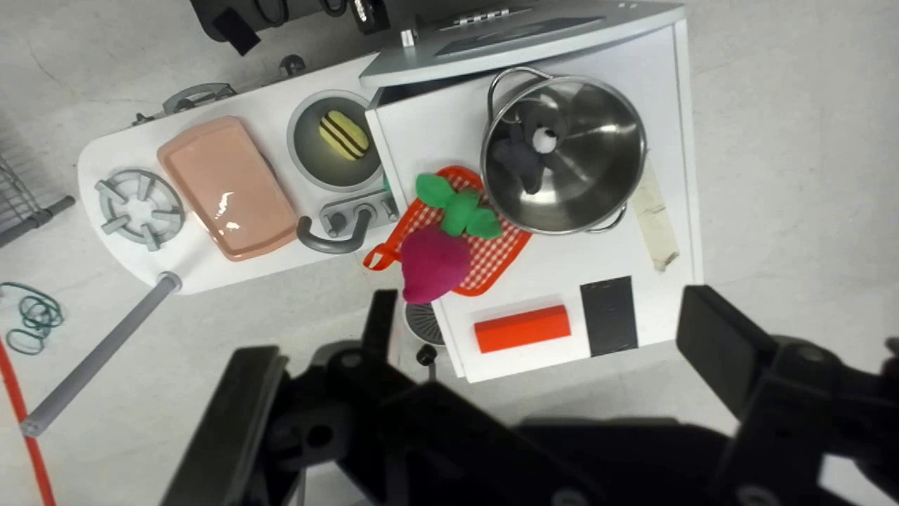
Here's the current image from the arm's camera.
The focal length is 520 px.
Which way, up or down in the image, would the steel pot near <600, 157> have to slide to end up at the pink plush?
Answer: down
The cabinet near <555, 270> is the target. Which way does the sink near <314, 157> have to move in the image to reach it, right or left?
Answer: right
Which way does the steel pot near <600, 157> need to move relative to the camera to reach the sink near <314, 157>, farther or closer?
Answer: farther
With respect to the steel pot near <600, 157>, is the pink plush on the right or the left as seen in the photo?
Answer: left
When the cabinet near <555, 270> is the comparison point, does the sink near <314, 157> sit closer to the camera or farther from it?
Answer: farther
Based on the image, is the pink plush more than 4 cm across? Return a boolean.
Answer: True
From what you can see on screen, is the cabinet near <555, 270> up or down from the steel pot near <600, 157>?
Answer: down
